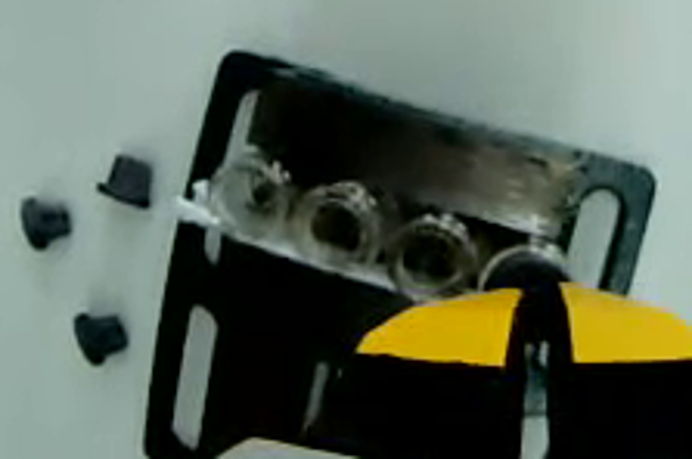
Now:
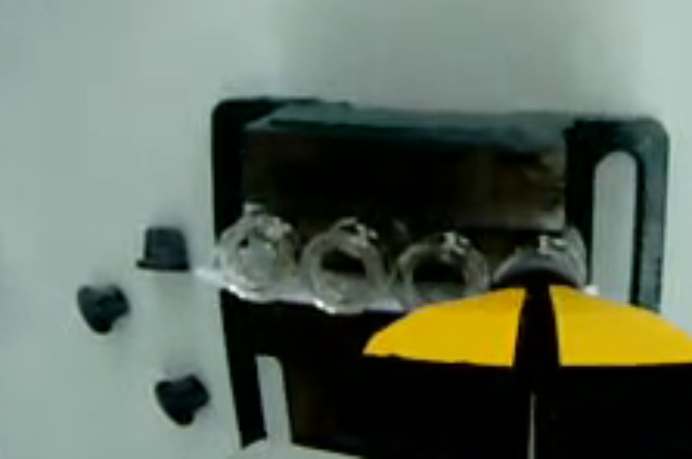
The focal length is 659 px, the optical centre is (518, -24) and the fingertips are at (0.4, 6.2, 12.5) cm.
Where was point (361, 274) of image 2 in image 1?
[350, 241]
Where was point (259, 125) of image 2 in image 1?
[286, 73]
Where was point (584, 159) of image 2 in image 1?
[578, 187]
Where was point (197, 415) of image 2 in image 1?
[108, 358]
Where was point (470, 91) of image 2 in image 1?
[468, 104]
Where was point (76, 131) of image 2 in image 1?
[68, 43]
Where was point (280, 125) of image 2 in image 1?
[306, 79]
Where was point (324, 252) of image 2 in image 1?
[322, 207]
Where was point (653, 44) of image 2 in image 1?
[651, 100]
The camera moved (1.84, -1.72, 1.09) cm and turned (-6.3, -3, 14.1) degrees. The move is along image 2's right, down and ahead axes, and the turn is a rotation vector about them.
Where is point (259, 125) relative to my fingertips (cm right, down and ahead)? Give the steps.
Same point in image 1: (286, 73)
Lens distortion: too large to triangulate
Depth ~ 14.8 cm
Right of the camera ~ -6.3 cm
Down from the camera ~ 3.6 cm
From the fingertips = (right, down, depth) - fingertips = (-6.3, 3.6, 14.8) - (0.4, 6.2, 12.5) = (-6.7, -2.6, 2.3) cm
Between the fingers? no
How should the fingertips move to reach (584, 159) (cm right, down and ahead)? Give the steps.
Same point in image 1: (578, 187)
Lens distortion: small
With the camera's turn undone = (578, 187) rotated by (6.3, 3, -14.1) degrees = (651, 87)
Disparity in y = 87 - 159 = -72 px
Pixels from centre = 87 - (-24) = 111 px
Depth = (focal length * move down - pixels from centre * move ahead) / disparity = (659 * (-1.72) - 111 * 1.09) / (-72) = (-1133.48 - 120.99) / (-72) = -1254.47 / (-72) = 17.4 cm
Right of the camera ~ 1.8 cm
Down from the camera ~ 5.0 cm
From the fingertips = (right, down, depth) - fingertips = (1.8, 5.0, 17.4) - (0.4, 6.2, 12.5) = (1.4, -1.2, 4.9) cm
Between the fingers? no
